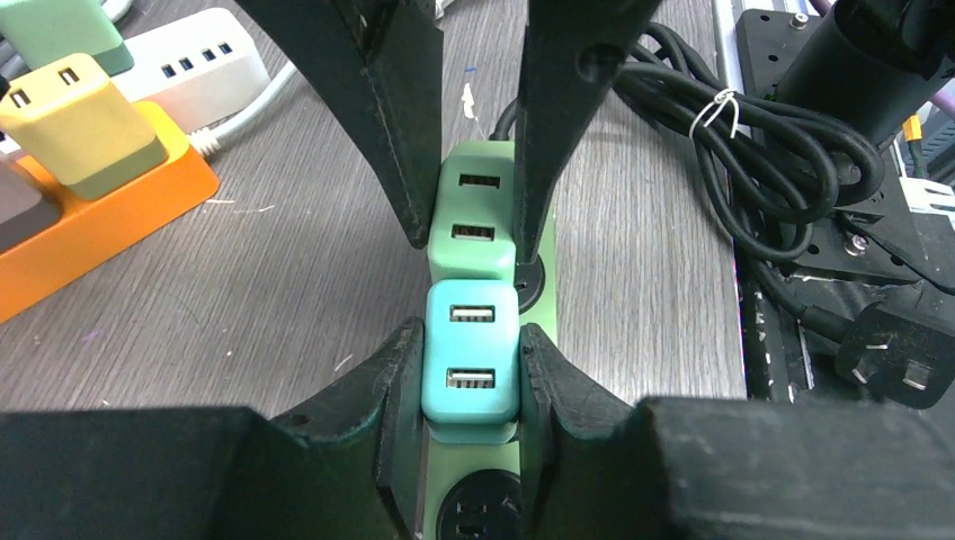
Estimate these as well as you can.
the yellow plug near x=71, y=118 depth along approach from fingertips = 81 millimeters.
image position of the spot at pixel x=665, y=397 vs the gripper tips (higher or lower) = Lower.
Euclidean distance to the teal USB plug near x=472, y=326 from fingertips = 21 millimeters.
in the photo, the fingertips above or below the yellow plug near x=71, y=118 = Below.
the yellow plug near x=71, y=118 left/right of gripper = Left.
